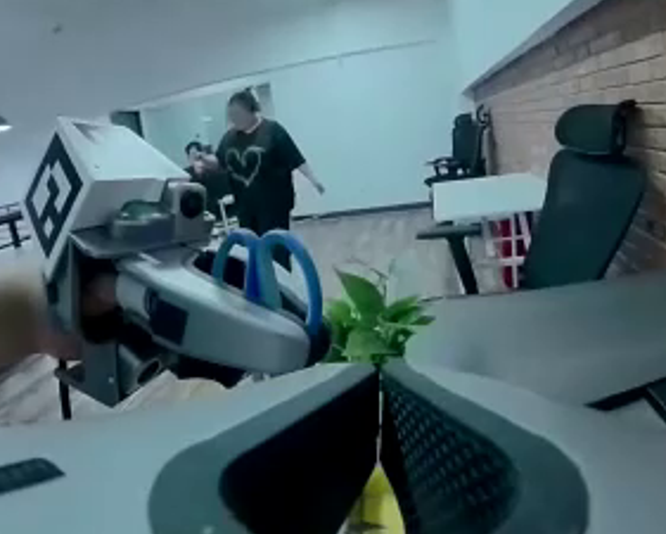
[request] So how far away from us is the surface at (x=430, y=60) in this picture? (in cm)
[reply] 344.1 cm.
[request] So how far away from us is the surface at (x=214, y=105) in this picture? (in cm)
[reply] 410.8 cm.
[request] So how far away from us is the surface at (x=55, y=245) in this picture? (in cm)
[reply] 16.3 cm.
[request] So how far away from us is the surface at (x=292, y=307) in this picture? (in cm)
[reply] 18.9 cm.
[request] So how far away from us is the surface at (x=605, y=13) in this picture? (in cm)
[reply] 66.2 cm.
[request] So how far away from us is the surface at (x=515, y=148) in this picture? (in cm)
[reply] 200.9 cm.
